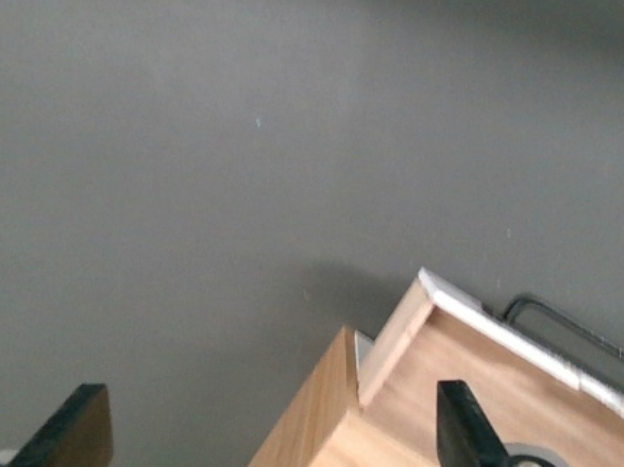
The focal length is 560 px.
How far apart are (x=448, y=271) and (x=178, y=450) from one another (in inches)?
15.34

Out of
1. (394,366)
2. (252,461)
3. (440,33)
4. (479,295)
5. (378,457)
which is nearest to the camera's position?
(378,457)

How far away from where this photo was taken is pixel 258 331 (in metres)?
0.661

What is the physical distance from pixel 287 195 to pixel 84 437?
504 mm

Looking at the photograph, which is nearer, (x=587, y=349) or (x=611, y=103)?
(x=611, y=103)

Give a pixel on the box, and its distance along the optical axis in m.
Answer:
(322, 460), 0.458 m

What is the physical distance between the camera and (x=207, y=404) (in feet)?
2.230

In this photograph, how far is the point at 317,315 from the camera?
2.148 ft

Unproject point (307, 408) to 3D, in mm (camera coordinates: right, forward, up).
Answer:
(-4, 580, -178)

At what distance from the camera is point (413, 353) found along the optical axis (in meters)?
0.527

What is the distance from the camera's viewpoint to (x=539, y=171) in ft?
2.020

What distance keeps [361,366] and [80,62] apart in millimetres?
449

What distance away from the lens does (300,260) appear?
2.115ft

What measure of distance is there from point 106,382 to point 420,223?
41.8 centimetres

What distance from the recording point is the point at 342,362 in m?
0.565

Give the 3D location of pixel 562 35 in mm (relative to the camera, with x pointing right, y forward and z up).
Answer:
(269, 589, 213)

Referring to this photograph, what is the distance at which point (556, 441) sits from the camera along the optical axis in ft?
1.747

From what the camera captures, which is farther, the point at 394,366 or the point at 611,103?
the point at 611,103
